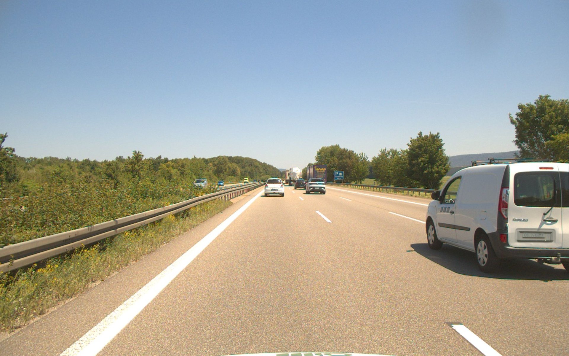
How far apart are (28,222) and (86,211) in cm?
93

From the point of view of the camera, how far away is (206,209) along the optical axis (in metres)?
20.6

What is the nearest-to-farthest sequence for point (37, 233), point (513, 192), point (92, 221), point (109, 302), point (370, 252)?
point (109, 302) → point (37, 233) → point (513, 192) → point (92, 221) → point (370, 252)

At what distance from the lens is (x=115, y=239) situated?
942 centimetres

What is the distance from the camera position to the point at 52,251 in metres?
6.67

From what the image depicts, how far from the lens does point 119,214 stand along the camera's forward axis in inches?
375

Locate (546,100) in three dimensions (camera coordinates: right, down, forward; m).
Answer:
(18.03, -4.96, 33.50)

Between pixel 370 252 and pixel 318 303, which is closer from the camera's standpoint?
pixel 318 303

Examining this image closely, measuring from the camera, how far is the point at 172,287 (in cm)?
677

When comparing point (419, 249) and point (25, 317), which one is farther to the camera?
point (419, 249)

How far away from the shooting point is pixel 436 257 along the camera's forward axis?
31.0ft

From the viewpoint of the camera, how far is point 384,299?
6154 mm

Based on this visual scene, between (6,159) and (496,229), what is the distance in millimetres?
45254

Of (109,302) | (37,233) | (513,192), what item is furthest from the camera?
(513,192)

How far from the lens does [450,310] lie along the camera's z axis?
5647 millimetres

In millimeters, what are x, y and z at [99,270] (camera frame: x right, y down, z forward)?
(-2958, 1414, 7454)

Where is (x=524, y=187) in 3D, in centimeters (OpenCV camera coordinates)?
(350, 18, 711)

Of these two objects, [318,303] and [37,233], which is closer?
[318,303]

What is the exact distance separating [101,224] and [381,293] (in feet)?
16.7

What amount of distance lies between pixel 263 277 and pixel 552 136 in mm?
29420

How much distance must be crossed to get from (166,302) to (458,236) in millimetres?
5900

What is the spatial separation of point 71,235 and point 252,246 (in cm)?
436

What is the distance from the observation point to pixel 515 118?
113 ft
